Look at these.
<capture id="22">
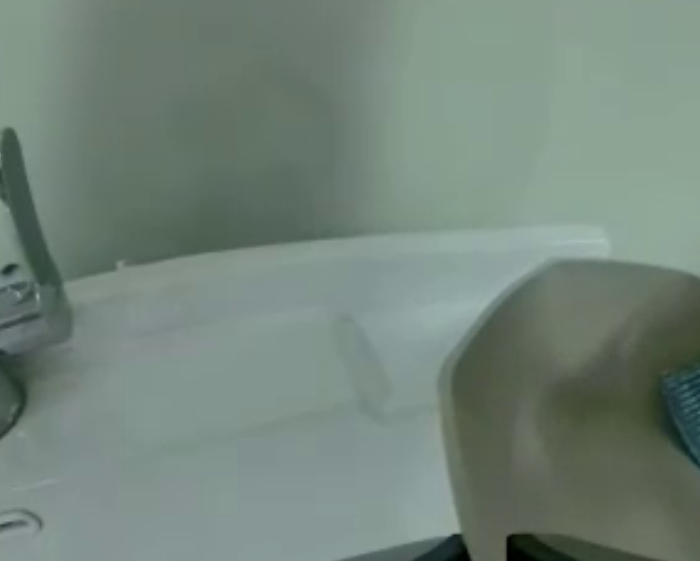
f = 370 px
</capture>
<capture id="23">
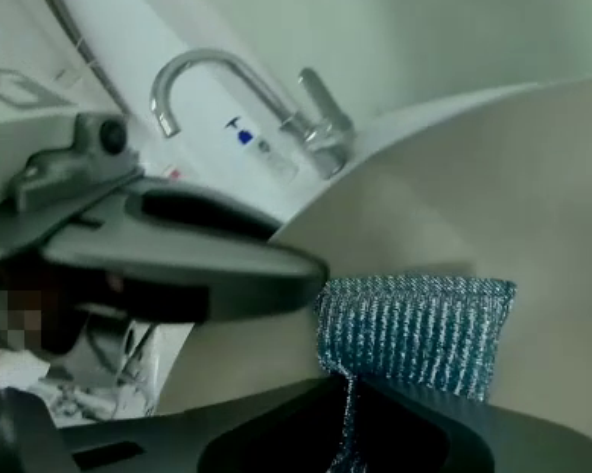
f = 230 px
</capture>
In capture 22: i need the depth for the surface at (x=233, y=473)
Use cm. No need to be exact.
19 centimetres
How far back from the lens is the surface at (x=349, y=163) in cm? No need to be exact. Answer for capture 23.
34 centimetres
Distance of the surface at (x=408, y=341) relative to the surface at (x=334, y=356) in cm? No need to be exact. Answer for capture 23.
4 centimetres
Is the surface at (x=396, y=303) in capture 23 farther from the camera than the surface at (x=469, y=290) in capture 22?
no
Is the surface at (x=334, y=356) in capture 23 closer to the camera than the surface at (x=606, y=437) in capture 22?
yes
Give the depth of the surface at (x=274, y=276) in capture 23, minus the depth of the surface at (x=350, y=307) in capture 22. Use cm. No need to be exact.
-19 centimetres
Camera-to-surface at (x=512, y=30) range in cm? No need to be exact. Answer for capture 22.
32 centimetres
